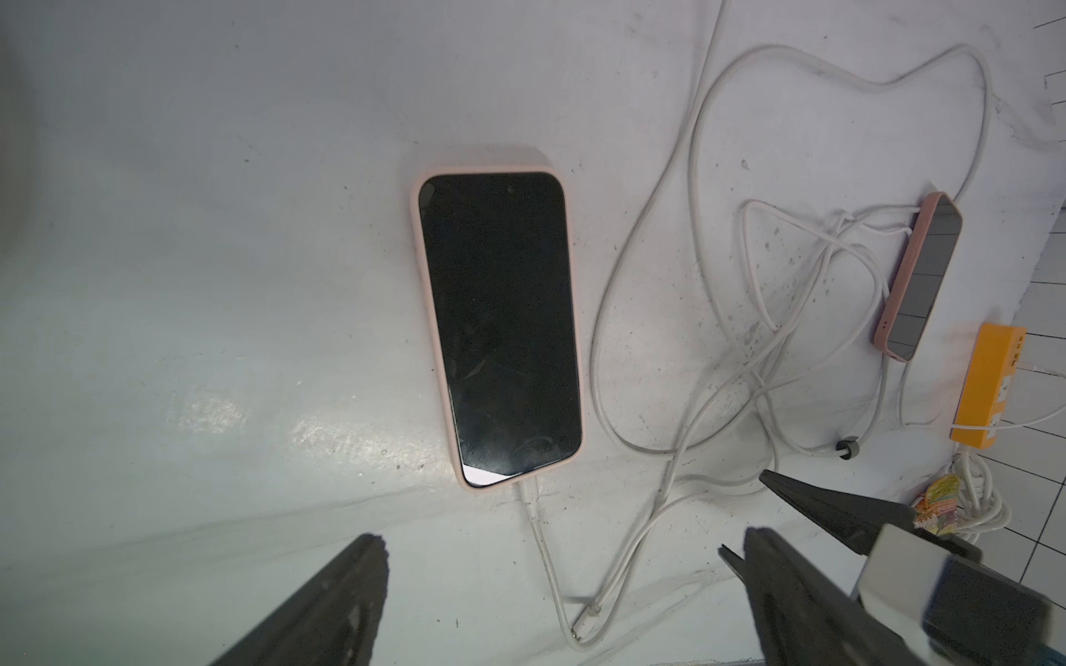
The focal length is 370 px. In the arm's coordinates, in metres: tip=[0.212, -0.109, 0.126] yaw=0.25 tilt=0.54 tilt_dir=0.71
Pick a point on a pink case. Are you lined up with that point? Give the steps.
Pink case: pixel (490, 167)
Going straight down, the gripper lands at: (453, 400)
Error right in the picture: about 0.025 m
Error up in the picture: about 0.101 m
Picture right, in the arm's axes = (cos(yaw), sin(yaw)) = (cos(0.25), sin(0.25)) = (0.969, 0.247)
Picture up, in the arm's axes = (-sin(yaw), cos(yaw)) = (-0.247, 0.969)
Move = error right * picture right + error up * picture up = 0.025 * (0.969, 0.247) + 0.101 * (-0.247, 0.969) = (-0.001, 0.104) m
Target = tip + move = (0.212, -0.109) + (-0.001, 0.104) = (0.211, -0.005) m
Distance to move = sqrt((-0.001)^2 + 0.104^2) = 0.104 m
Lined up (within 0.02 m)? 0.104 >= 0.02, so no
